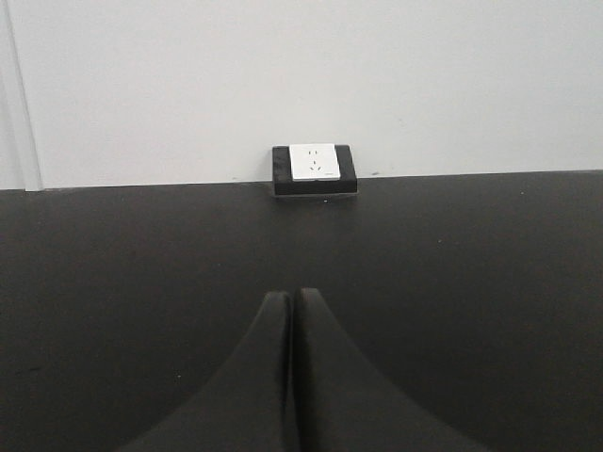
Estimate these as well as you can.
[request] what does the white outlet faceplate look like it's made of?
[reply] Looks like plastic.
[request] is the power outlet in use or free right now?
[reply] It's free, with nothing plugged in.
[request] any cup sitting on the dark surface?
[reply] No, there's no cup in view.
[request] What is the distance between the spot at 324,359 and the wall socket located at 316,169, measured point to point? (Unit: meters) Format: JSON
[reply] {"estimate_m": 0.745}
